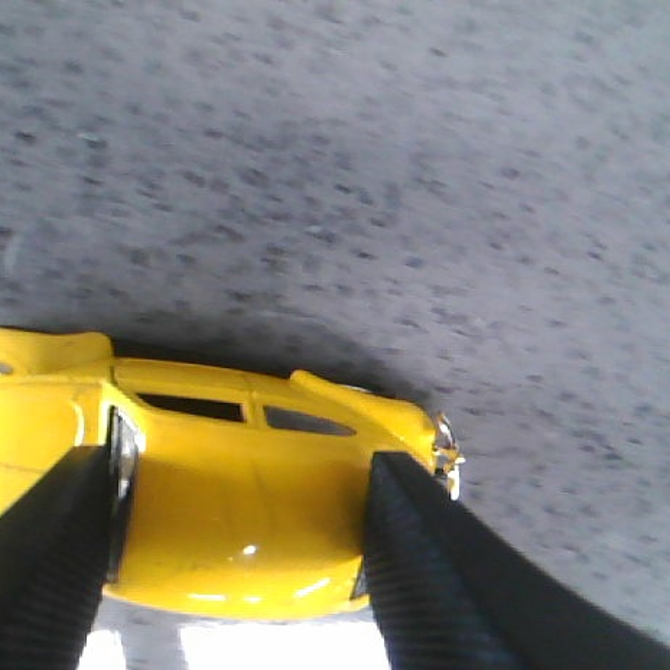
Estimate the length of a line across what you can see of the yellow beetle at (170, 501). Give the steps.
Real size ≈ 3.9 cm
Opposite edges: (151, 605), (195, 366)
Apparent size = sqrt((195 - 151)^2 + (605 - 366)^2) = 243 px
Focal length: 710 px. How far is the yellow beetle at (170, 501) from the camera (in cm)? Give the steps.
Distance = focal length * real size / apparent size = 710 * 3.9 / 243 = 11.4 cm
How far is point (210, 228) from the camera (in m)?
0.130
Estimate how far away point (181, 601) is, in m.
0.100
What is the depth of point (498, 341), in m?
0.145
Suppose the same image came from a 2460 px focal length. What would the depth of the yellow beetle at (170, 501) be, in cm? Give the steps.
Distance = focal length * real size / apparent size = 2460 * 3.9 / 243 = 39.5 cm
